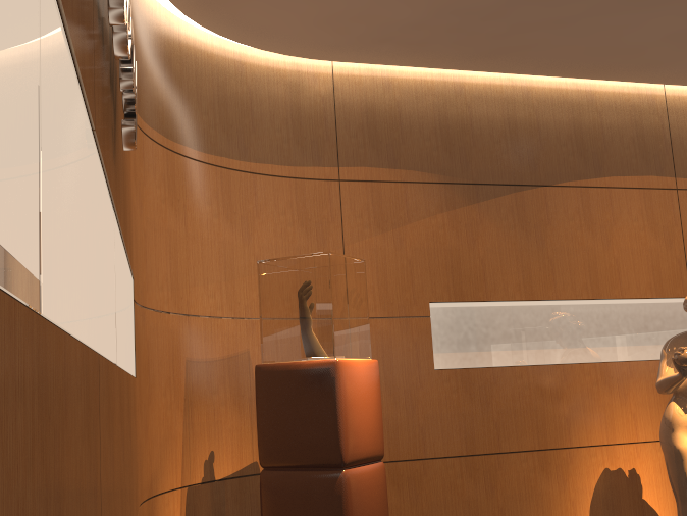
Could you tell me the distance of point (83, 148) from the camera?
142cm

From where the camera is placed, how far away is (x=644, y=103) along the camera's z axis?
21.0ft

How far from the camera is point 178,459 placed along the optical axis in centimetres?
430

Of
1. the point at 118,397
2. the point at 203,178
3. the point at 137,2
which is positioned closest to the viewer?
the point at 118,397

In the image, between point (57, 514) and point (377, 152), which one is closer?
point (57, 514)

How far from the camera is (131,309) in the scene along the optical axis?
349 cm

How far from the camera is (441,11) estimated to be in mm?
4830

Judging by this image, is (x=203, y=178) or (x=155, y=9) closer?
(x=155, y=9)

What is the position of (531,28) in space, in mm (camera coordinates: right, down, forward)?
(1055, -1294, 5154)

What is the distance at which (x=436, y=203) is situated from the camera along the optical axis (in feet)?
18.6

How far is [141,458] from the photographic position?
148 inches

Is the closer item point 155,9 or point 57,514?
point 57,514

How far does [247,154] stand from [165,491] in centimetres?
195

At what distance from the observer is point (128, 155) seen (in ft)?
11.4

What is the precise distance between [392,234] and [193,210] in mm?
1378

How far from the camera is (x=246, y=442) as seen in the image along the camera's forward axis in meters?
4.81

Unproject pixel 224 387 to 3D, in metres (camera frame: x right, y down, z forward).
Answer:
(-0.62, 0.68, 4.73)

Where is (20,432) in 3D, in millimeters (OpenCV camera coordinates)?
(-256, 139, 703)

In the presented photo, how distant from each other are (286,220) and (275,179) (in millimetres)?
245

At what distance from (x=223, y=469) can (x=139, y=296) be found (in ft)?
3.98

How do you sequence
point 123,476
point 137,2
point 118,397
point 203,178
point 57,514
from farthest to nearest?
point 203,178 → point 137,2 → point 123,476 → point 118,397 → point 57,514

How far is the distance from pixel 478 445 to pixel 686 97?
2942 mm

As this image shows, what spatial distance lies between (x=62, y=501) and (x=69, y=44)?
623 millimetres
